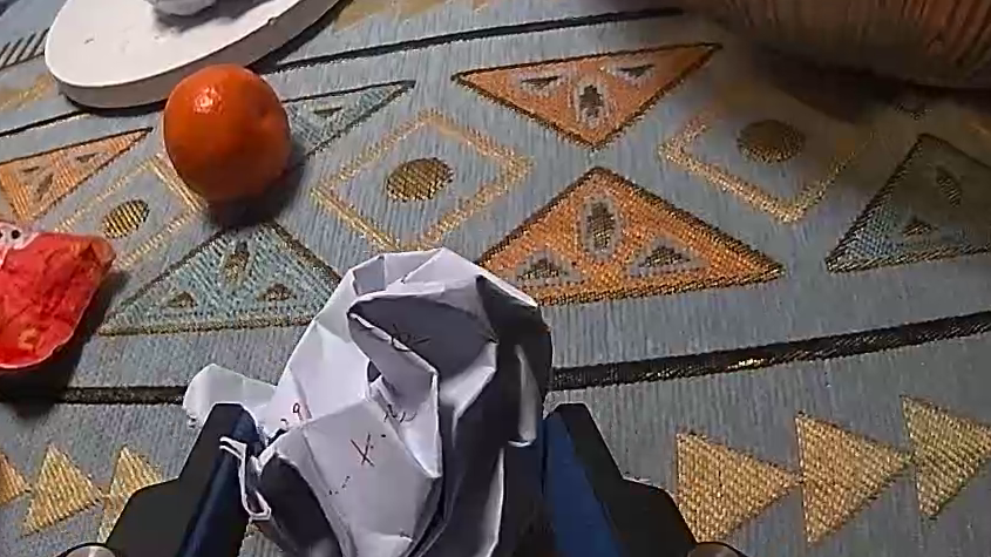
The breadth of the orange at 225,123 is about 3.5 centimeters.
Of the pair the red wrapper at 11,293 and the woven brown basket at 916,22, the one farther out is the red wrapper.
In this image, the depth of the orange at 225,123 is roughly 19.5 centimeters.
